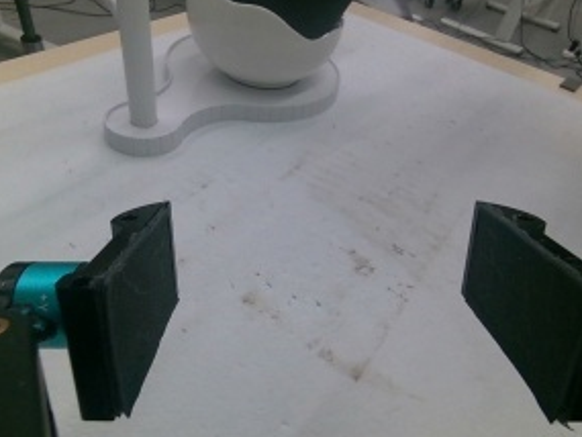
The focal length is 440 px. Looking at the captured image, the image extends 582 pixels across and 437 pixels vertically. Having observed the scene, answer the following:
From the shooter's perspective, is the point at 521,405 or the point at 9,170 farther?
the point at 9,170

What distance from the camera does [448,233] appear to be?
31.1 cm

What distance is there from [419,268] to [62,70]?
353 mm

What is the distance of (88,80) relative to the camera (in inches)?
15.36

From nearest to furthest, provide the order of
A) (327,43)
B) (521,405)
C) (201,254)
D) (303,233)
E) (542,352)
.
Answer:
(542,352) → (521,405) → (201,254) → (303,233) → (327,43)

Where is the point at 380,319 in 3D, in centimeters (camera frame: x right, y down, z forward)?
(5.0, 5.7, 24.9)

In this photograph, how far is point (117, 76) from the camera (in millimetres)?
403

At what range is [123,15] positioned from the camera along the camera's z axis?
0.911 ft

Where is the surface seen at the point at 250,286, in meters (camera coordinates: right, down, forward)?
(-0.023, 0.039, 0.251)

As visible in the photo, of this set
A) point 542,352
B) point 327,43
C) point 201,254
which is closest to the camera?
point 542,352

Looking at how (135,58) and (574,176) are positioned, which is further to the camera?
(574,176)

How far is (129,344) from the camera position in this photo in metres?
0.078

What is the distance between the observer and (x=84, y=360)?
72mm

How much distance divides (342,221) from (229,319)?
11.0 cm

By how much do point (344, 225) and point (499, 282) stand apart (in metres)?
0.204

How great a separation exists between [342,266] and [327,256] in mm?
11

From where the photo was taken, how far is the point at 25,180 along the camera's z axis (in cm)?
28.7

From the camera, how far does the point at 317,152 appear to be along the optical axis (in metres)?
0.361

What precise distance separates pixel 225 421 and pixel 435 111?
1.187ft

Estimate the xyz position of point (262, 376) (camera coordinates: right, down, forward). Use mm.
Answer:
(-14, 77, 213)

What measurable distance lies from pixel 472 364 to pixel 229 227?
16.1 cm

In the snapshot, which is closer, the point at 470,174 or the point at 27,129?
the point at 27,129

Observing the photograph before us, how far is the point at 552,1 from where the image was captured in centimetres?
304.9
